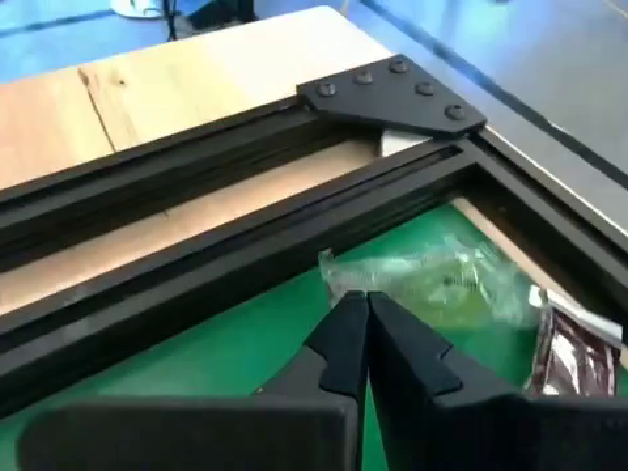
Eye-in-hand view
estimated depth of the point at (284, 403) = 3 centimeters
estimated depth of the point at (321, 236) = 15 centimeters
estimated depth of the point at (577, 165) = 145 centimeters
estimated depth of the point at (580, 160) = 147 centimeters
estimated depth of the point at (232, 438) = 4 centimeters
